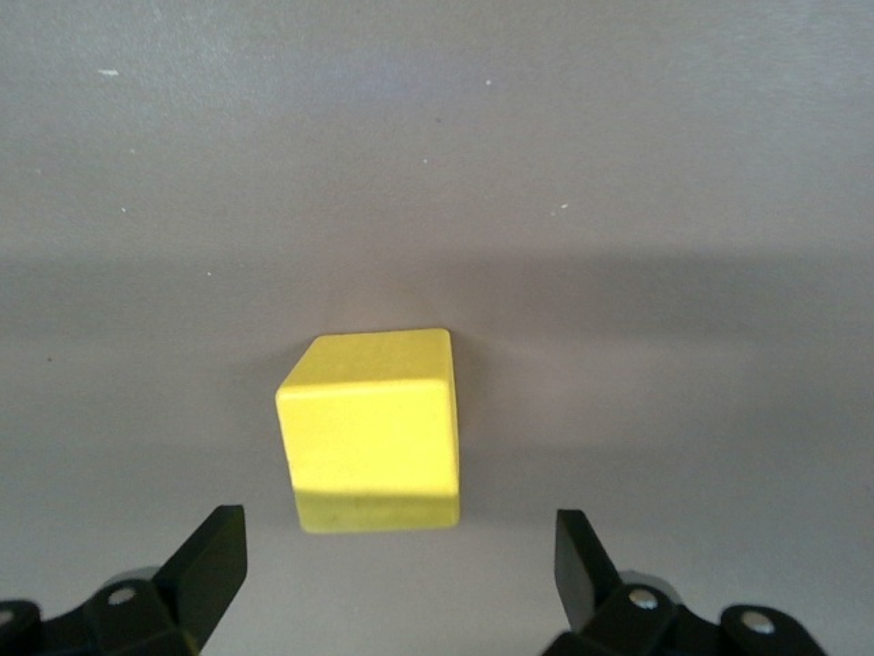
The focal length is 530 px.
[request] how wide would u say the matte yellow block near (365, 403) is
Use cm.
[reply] 5 cm
